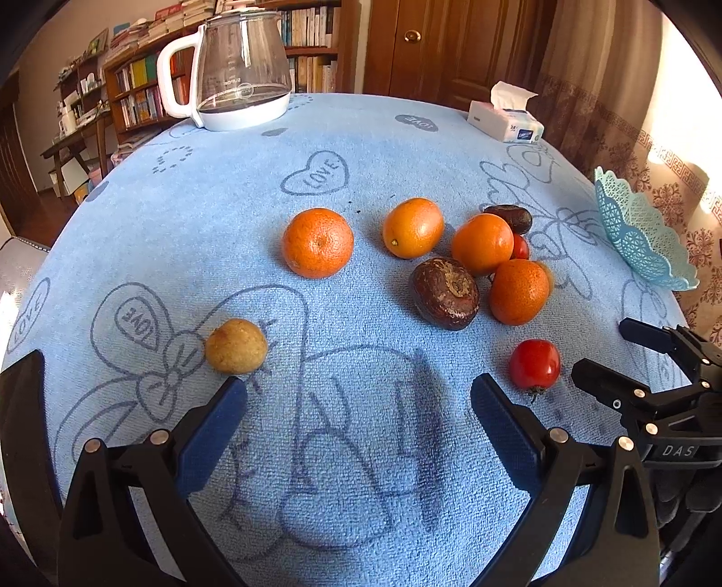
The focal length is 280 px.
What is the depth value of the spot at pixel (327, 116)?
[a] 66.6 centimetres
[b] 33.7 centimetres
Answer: b
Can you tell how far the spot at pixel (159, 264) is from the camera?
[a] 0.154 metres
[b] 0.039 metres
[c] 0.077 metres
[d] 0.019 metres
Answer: a
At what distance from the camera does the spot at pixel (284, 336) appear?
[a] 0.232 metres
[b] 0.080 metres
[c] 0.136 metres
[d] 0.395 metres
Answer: c
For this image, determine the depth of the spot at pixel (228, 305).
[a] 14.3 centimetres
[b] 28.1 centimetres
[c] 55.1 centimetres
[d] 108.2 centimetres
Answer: a
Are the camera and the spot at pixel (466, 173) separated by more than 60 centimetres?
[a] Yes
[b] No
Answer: b
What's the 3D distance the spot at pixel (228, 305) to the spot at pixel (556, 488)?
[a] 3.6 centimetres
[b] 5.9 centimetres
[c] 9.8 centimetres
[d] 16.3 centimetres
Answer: d
